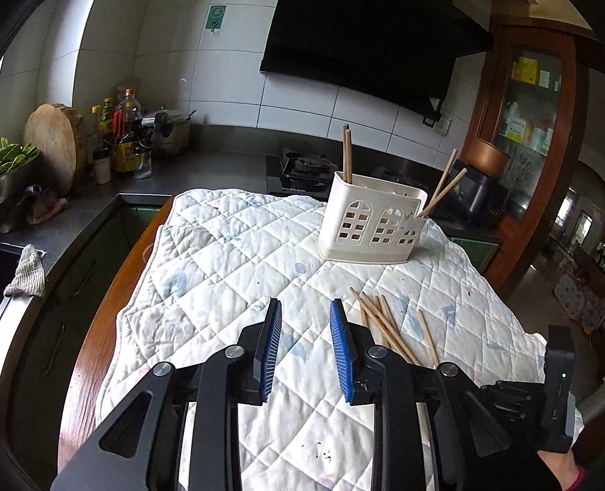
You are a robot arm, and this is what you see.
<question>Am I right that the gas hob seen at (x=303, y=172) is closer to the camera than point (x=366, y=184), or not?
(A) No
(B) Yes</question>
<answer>(A)</answer>
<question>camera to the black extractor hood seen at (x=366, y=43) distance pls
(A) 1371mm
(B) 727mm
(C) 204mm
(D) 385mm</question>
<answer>(B)</answer>
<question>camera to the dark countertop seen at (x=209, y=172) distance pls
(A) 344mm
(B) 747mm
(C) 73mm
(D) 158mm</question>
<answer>(B)</answer>
